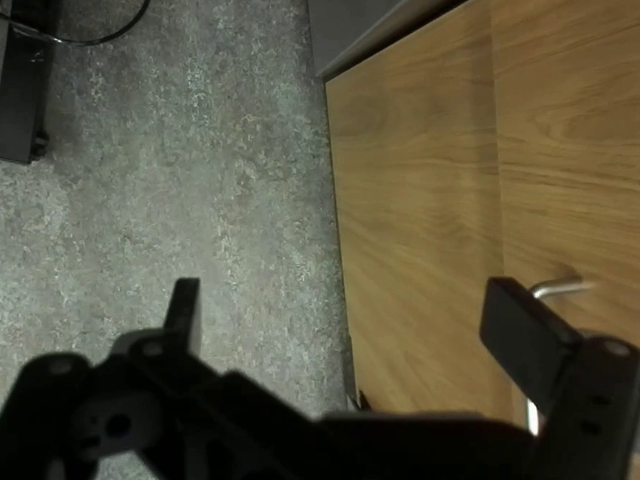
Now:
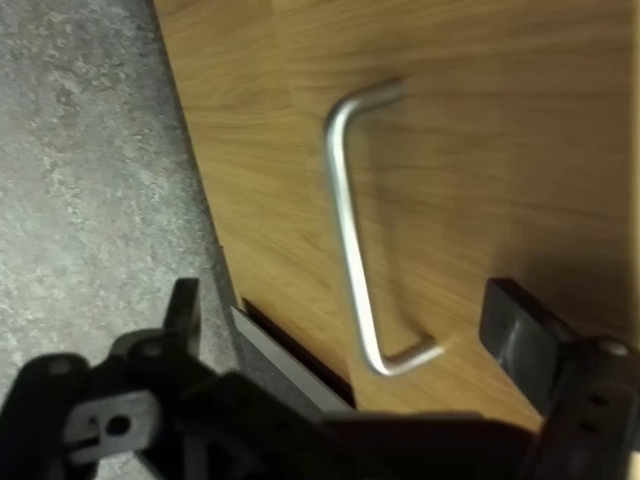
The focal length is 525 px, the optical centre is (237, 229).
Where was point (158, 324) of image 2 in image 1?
[281, 388]
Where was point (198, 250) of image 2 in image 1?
[332, 333]
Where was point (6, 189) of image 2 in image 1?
[184, 245]
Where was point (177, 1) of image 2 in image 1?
[344, 126]
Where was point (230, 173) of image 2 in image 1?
[362, 276]
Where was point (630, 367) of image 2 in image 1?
on the gripper
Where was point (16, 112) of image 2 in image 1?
[204, 187]
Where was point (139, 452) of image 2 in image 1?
on the gripper
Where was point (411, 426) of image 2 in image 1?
on the gripper
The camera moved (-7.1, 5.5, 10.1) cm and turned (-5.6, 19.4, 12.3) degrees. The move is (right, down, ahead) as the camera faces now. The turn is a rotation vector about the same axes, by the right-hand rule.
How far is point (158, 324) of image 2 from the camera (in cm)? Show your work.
Match in image 1: (281, 388)
Lens distortion: small
Corrected for the turn = (281, 388) rotated by (5.6, -19.4, -12.3) degrees = (130, 342)
Shift in x = 130 - 158 = -28 px
Pixels from centre = 130 - 237 = -107 px
Depth = (focal length * move right - pixels from centre * move ahead) / shift = (525 * (-7.1) - (-107) * 10.1) / (-28) = (-3727.5 - (-1080.7)) / (-28) = -2646.8 / (-28) = 94.5 cm
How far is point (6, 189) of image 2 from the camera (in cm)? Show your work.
Match in image 1: (184, 245)
Lens distortion: small
Corrected for the turn = (184, 245) rotated by (5.6, -19.4, -12.3) degrees = (-9, 225)
Shift in y = 225 - 189 = 36 px
Pixels from centre = 225 - 229 = -4 px
Depth = (focal length * move down - pixels from centre * move ahead) / shift = (525 * 5.5 - (-4) * 10.1) / 36 = (2887.5 - (-40.4)) / 36 = 2927.9 / 36 = 81.3 cm
